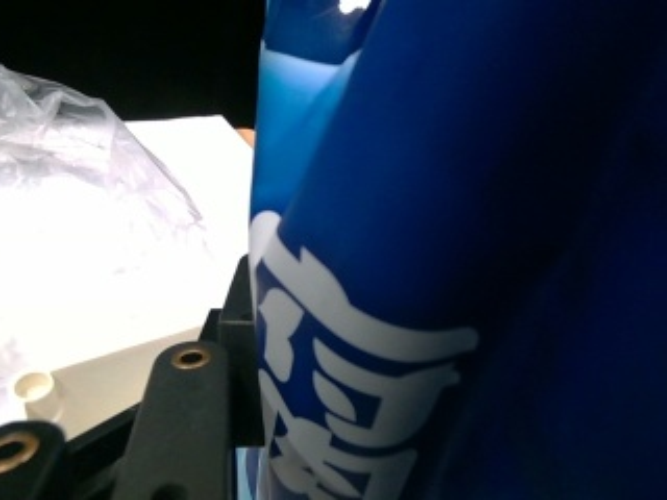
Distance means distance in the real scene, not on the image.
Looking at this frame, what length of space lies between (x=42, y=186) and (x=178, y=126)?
8.86 inches

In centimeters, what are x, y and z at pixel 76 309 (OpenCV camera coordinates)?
(-17.3, 4.0, 29.4)

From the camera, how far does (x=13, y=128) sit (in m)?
0.416

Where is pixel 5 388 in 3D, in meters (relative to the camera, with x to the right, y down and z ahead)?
(-0.216, 0.091, 0.284)

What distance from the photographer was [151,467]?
0.162ft

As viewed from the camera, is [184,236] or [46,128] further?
[46,128]

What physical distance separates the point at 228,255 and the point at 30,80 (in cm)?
26.3

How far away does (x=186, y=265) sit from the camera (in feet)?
1.073

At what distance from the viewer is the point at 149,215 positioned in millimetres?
376

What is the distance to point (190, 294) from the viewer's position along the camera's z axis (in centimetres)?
32.7

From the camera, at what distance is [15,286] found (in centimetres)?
33.9

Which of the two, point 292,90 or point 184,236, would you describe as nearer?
point 292,90

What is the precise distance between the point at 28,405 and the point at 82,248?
0.690 ft

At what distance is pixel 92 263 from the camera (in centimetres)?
37.8

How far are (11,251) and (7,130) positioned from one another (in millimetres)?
132

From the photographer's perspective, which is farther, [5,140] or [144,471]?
[5,140]

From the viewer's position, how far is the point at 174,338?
0.860ft
